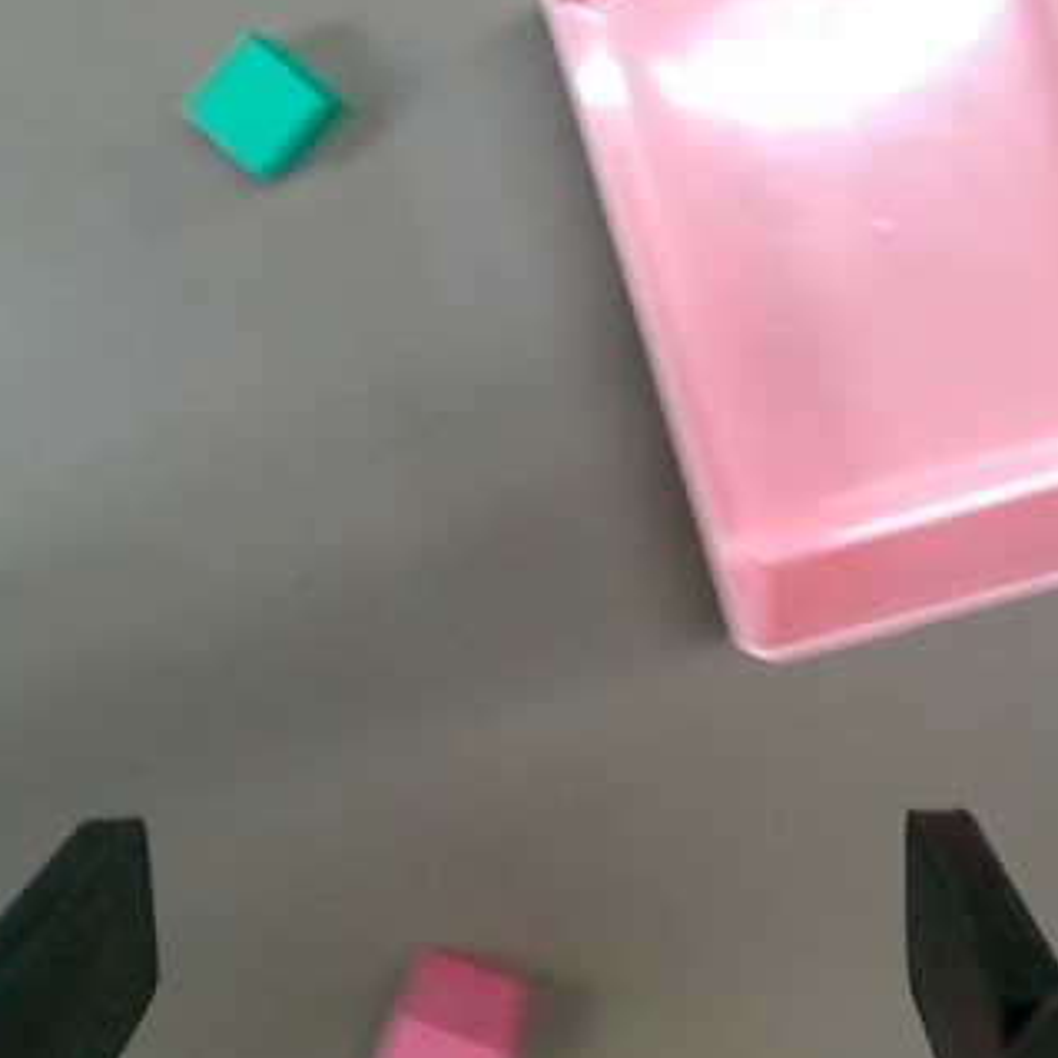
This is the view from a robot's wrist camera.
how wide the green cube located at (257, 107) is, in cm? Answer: 5.4 centimetres.
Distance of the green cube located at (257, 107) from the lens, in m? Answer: 0.592 metres.
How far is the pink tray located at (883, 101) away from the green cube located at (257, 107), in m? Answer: 0.298 metres.
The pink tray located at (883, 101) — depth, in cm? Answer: 62.4 centimetres.
